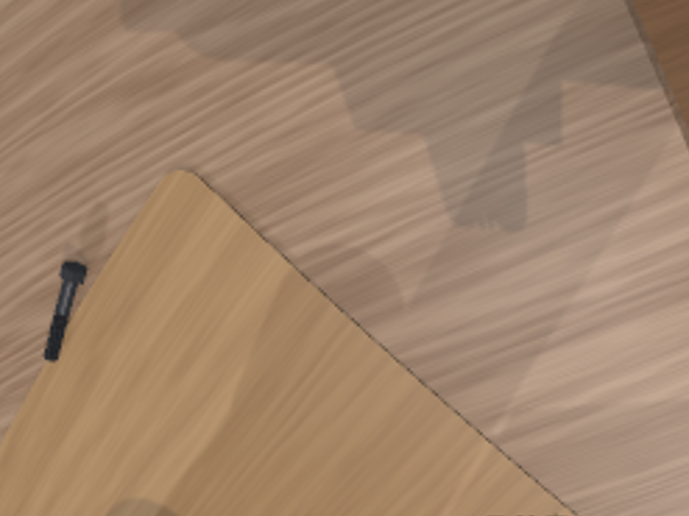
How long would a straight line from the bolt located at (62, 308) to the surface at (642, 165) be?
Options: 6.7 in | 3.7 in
6.7 in
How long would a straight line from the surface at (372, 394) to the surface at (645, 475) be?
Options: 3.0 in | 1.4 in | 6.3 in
3.0 in
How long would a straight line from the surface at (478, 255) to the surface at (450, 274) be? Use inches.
0.4 in
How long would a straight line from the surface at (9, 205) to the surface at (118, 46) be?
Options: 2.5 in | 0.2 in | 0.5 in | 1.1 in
2.5 in
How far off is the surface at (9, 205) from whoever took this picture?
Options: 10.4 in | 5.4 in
10.4 in
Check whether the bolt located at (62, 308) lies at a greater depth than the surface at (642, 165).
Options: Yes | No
Yes
